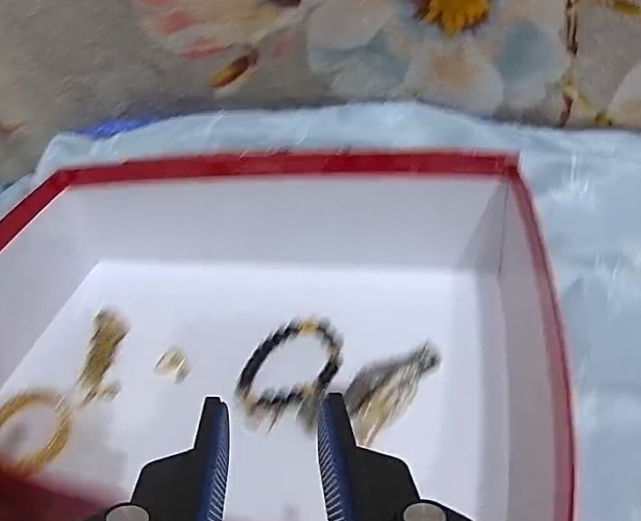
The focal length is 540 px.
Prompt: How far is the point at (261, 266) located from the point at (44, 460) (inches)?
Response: 7.9 in

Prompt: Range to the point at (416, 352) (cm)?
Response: 30.5 cm

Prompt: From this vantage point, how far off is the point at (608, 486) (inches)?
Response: 8.8 in

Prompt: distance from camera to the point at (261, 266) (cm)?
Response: 39.3 cm

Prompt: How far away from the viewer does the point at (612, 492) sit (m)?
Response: 0.222 m

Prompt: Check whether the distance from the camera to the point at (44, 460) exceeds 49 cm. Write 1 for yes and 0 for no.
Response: 0

